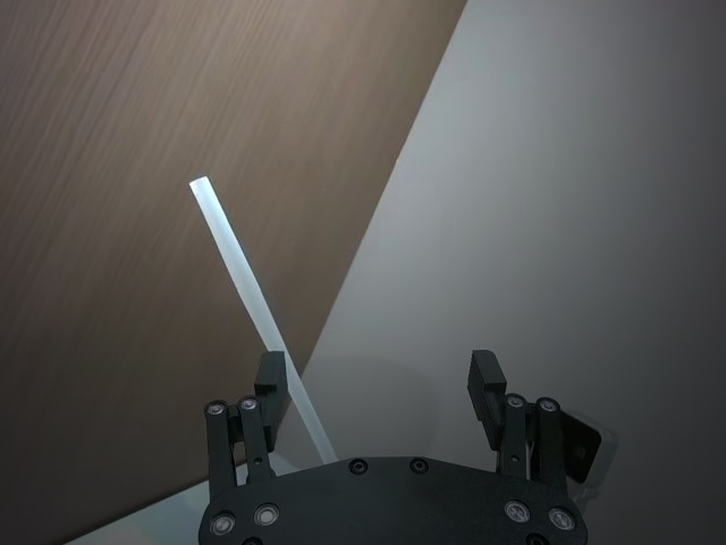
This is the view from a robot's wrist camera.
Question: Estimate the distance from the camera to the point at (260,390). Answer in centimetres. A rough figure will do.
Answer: That's 16 centimeters.

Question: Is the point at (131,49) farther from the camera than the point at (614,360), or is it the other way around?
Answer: My answer is the point at (614,360).

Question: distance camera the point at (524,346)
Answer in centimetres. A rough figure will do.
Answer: Its depth is about 71 centimeters.

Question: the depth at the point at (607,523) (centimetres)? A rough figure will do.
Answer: Its depth is about 63 centimeters.

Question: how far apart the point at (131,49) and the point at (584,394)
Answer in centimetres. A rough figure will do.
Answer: My estimate is 70 centimeters.

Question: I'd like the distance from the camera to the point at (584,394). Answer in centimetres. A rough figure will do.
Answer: About 66 centimeters.

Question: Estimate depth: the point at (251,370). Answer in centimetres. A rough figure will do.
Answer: I'd estimate 66 centimeters.

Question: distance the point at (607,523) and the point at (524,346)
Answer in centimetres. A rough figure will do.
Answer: The distance is about 27 centimeters.

